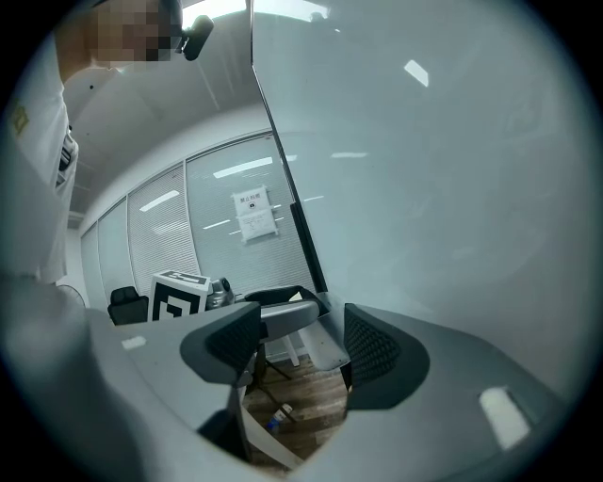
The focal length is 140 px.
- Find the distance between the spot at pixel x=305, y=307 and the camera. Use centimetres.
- I'd say 14.5 centimetres.
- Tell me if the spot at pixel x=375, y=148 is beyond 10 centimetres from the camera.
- nope
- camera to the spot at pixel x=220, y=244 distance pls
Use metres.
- 1.189 metres.
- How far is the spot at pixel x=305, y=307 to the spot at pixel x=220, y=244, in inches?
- They're about 50.6 inches apart.
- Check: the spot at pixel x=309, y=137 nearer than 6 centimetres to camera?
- nope
